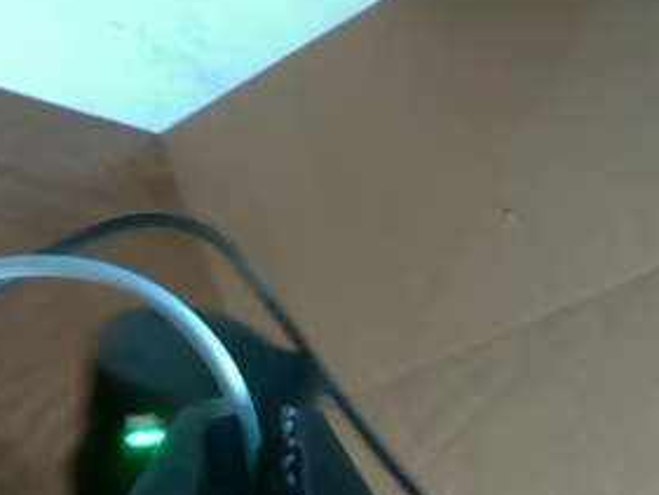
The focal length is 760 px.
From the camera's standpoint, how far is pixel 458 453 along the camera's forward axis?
906mm

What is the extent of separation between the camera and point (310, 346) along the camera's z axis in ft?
3.147

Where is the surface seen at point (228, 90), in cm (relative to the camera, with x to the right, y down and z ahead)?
(-13.6, -21.0, 99.5)

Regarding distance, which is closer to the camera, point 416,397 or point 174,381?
point 174,381

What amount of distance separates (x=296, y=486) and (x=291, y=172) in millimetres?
898

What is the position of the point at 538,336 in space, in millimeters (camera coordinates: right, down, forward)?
(227, 96, 879)

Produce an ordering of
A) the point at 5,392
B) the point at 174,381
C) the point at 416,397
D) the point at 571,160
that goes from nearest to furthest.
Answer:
the point at 174,381 → the point at 5,392 → the point at 571,160 → the point at 416,397

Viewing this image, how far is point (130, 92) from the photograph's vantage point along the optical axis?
2.882 feet

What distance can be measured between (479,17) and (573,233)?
269 mm

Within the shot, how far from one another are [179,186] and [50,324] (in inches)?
15.51

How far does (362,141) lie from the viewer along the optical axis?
36.91 inches

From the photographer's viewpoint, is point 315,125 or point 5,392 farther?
point 315,125

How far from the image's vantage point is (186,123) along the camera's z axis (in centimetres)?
101.5

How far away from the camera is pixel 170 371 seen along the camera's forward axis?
218mm

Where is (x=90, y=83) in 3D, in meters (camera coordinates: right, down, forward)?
(-0.264, -0.181, 0.808)

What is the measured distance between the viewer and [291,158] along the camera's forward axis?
38.05 inches

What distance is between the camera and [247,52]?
3.017 ft

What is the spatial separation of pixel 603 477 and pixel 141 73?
668 millimetres

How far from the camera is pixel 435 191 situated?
2.986 feet

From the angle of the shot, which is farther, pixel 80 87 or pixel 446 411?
pixel 446 411

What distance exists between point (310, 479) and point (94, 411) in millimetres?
144

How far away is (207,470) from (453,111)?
0.857 metres

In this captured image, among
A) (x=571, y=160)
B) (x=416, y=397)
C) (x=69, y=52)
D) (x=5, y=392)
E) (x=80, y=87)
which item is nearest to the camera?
(x=5, y=392)
